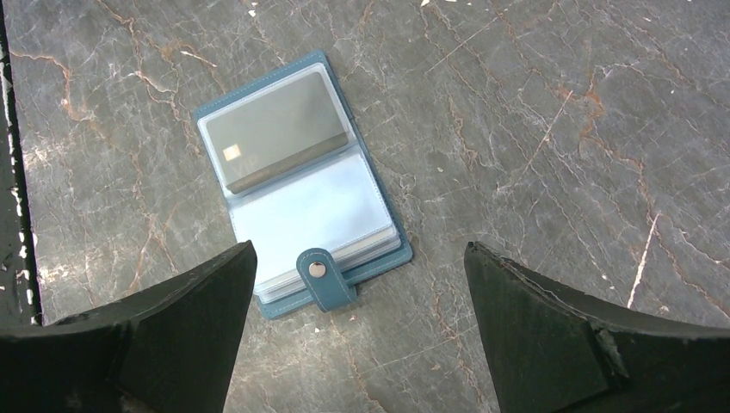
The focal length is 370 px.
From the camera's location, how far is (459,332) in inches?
8.73

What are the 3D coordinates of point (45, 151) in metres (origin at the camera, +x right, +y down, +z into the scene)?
(-0.248, -0.044, 0.287)

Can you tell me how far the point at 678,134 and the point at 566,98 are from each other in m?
0.067

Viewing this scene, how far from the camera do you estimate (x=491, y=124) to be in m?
0.239

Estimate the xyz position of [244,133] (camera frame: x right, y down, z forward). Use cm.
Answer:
(-7.9, -4.9, 24.8)

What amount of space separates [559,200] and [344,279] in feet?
0.458

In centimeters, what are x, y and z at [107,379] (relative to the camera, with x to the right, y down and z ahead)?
(-4.4, 3.0, 6.3)

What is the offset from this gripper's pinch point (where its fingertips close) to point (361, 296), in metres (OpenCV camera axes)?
(0.000, 0.039, 0.084)

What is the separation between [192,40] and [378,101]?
155mm

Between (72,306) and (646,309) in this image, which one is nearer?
(646,309)

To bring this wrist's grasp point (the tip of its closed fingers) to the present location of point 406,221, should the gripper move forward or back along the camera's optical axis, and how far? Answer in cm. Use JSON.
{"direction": "forward", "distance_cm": 8.8}

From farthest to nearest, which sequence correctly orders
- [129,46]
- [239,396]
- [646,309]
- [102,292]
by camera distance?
[129,46] > [102,292] > [239,396] > [646,309]

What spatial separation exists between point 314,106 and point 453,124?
91mm

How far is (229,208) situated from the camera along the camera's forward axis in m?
0.247

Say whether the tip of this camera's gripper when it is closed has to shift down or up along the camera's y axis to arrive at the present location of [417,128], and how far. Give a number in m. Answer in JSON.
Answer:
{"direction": "up", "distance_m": 0.069}

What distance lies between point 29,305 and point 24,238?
0.166 ft

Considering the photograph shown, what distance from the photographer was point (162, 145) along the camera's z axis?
0.273m

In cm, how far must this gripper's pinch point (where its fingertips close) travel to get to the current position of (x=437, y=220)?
9.8

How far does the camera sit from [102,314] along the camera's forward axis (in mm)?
78

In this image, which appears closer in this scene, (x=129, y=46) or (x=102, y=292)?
(x=102, y=292)

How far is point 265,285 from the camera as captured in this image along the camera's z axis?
22.8cm

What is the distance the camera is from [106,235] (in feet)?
0.878

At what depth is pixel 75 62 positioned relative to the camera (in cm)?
29.7

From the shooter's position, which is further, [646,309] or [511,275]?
[646,309]

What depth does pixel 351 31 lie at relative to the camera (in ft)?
0.868

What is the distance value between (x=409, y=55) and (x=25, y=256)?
1.040 ft

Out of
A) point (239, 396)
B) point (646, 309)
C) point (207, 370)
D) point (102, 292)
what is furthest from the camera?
point (102, 292)
